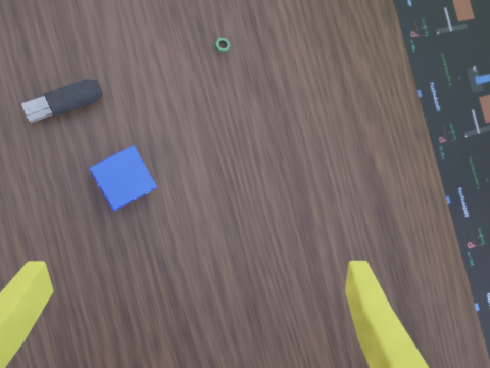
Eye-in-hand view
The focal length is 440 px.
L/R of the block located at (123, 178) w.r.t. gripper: Left
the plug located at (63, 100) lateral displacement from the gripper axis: 107 millimeters to the left
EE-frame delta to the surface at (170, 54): 46 millimeters to the left; 7 millimeters up; 235 millimeters forward
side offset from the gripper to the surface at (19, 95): 138 millimeters to the left
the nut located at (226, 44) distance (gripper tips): 251 millimeters
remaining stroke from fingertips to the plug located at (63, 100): 182 millimeters
